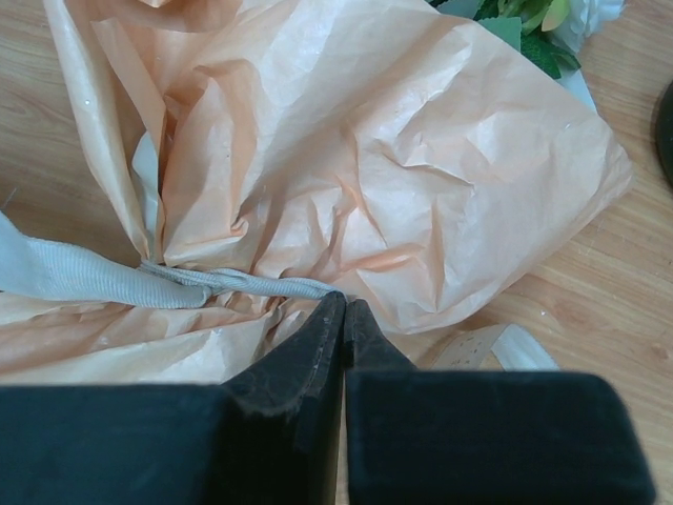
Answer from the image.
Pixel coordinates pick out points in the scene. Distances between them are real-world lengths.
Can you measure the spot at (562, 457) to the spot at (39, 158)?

Approximately 0.229 metres.

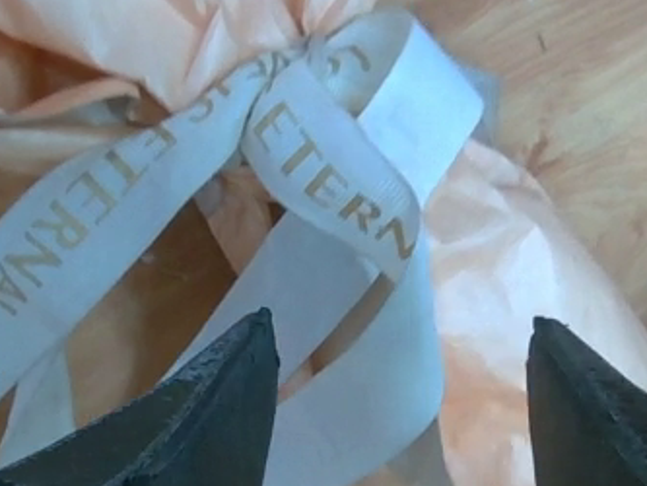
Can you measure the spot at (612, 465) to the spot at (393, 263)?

Approximately 0.092 metres.

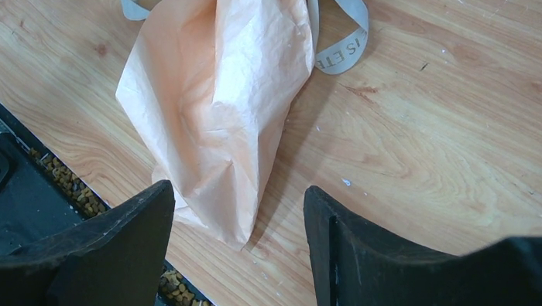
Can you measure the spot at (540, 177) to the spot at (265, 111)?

Approximately 0.182 metres.

